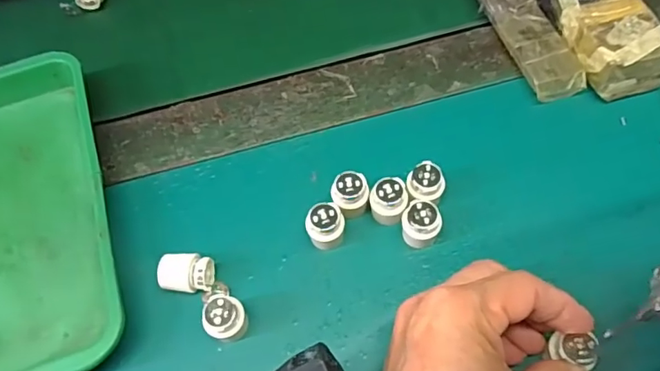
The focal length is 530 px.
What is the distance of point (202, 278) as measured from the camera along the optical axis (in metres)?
0.29

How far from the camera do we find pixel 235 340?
28.9 centimetres

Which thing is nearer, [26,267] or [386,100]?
[26,267]

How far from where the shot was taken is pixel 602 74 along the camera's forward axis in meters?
0.33

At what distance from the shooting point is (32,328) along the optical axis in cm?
29.7

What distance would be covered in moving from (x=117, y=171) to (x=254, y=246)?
105mm

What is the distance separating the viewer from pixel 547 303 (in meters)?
0.24

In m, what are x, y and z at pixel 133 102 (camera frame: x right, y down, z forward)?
(-0.140, -0.059, 0.380)

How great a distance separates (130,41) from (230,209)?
0.587 ft

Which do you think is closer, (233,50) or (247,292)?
(247,292)

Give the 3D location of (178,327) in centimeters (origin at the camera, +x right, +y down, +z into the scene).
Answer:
(-8.2, 7.8, 29.0)

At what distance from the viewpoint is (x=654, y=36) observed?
0.33 m

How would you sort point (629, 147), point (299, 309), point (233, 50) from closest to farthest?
point (299, 309) → point (629, 147) → point (233, 50)

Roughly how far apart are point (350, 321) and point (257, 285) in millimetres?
57

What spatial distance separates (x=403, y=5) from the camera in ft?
1.36

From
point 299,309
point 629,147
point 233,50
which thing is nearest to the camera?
point 299,309

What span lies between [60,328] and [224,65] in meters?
0.21

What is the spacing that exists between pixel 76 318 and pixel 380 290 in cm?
17.0

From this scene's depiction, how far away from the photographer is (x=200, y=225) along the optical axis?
32.3 cm

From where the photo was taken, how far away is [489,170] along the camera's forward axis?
1.083ft

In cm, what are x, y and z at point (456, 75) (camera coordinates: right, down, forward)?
(8.6, -7.5, 36.2)

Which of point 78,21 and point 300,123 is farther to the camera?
point 78,21

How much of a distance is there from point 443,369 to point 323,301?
0.10m
